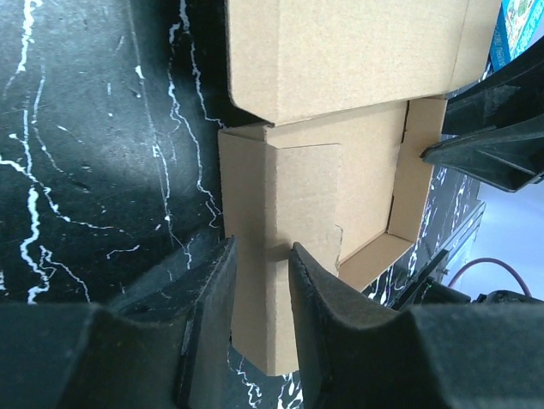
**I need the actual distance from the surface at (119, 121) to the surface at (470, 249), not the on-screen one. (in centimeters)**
around 77.9 centimeters

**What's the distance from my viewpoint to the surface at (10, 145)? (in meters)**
around 0.096 meters

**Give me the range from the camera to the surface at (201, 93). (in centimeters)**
around 13.8 centimeters

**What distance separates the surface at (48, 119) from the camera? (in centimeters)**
around 10.1 centimeters

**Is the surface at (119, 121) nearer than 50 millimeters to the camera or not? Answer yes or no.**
no

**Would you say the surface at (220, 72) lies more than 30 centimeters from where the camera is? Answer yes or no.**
no

